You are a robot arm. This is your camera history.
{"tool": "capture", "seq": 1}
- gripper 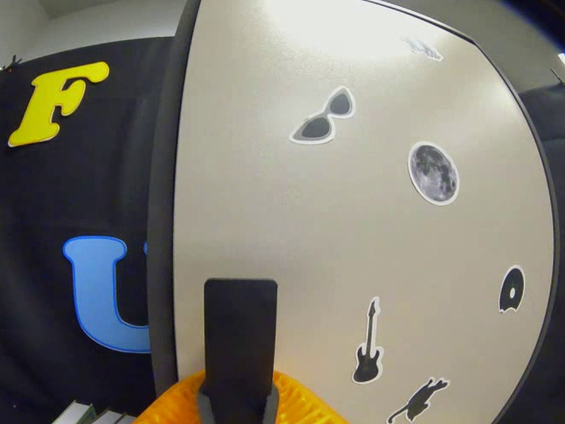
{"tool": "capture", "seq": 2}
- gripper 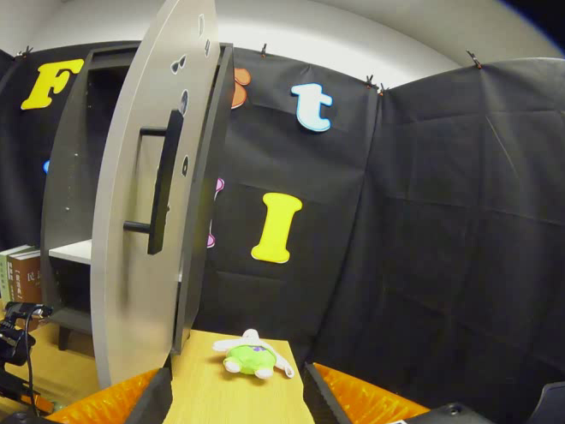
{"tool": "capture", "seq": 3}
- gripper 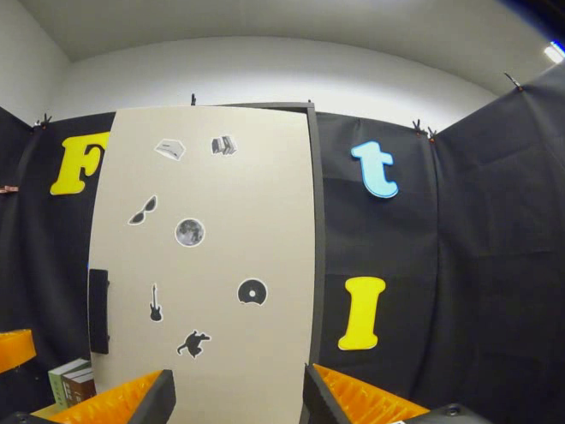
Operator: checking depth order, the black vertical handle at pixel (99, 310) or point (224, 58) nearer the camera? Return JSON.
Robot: {"value": "black vertical handle at pixel (99, 310)"}
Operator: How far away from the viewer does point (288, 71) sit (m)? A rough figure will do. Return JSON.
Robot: {"value_m": 1.18}
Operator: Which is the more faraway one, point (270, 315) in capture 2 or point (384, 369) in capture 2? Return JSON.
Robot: {"value": "point (270, 315) in capture 2"}
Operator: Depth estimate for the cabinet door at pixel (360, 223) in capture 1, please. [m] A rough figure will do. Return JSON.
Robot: {"value_m": 0.15}
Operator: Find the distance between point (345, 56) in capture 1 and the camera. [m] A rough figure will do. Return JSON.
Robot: {"value_m": 0.17}
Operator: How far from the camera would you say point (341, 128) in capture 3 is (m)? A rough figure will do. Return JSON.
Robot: {"value_m": 1.04}
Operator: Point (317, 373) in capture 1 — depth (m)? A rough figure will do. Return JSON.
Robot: {"value_m": 0.13}
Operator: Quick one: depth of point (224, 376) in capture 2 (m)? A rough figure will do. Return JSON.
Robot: {"value_m": 0.60}
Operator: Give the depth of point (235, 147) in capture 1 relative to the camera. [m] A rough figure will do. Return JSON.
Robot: {"value_m": 0.15}
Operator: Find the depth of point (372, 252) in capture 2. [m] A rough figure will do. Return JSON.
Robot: {"value_m": 1.02}
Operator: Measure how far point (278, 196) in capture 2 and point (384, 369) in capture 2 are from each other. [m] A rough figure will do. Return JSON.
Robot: {"value_m": 0.83}
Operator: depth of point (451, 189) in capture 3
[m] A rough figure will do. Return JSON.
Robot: {"value_m": 0.94}
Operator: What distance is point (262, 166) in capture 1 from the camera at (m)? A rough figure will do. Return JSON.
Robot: {"value_m": 0.15}
